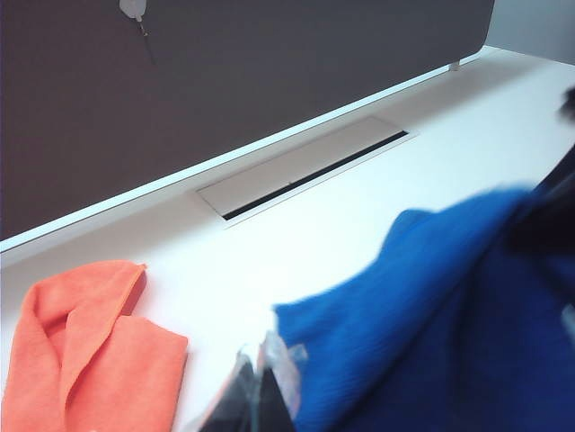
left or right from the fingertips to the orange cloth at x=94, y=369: Left.
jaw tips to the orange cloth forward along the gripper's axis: 189 mm.
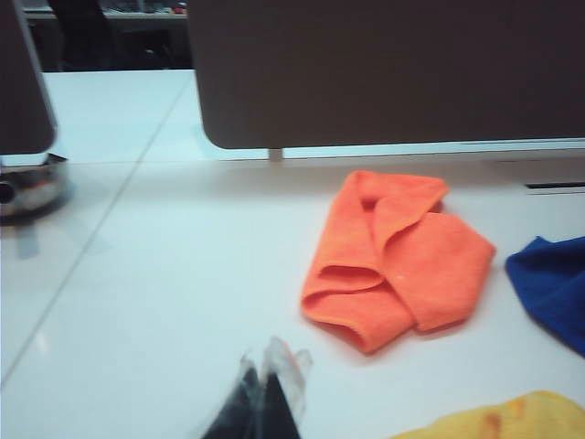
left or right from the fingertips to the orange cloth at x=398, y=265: Right.
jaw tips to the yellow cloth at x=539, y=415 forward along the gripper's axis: 77 mm.
